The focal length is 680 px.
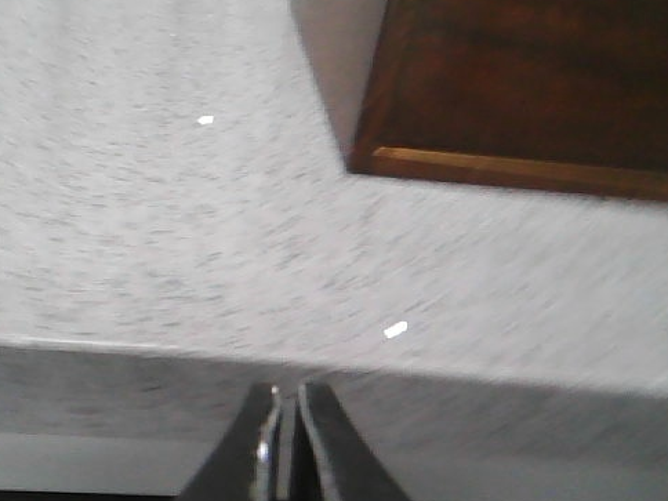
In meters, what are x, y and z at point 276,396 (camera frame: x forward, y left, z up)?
(0.105, 0.009, -0.023)

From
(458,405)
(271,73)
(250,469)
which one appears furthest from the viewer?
(271,73)

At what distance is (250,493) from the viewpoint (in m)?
0.07

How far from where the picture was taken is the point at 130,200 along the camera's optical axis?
0.26m

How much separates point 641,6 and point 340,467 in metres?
0.27

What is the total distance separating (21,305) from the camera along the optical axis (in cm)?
20.0

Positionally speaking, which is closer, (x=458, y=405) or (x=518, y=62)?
(x=458, y=405)

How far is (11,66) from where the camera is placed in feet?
1.09

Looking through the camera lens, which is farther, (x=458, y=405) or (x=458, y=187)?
(x=458, y=187)

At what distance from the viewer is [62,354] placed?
0.19 meters

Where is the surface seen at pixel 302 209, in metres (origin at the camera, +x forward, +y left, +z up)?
(0.277, 0.013, 0.017)

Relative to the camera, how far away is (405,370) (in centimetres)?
21.6

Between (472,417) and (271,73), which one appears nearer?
(472,417)

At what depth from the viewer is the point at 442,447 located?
0.786 ft

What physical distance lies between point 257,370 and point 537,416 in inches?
3.86

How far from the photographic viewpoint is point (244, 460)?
0.08 m

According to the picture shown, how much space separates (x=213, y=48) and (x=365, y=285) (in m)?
0.23

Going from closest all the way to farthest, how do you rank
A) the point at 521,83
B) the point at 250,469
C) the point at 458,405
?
the point at 250,469
the point at 458,405
the point at 521,83

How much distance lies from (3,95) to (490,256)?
0.749 ft

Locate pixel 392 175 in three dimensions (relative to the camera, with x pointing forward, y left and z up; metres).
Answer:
(0.311, -0.027, 0.034)

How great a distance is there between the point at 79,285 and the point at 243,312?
5.3 centimetres

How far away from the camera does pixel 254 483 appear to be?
0.08 meters

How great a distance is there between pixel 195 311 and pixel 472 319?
0.318 ft
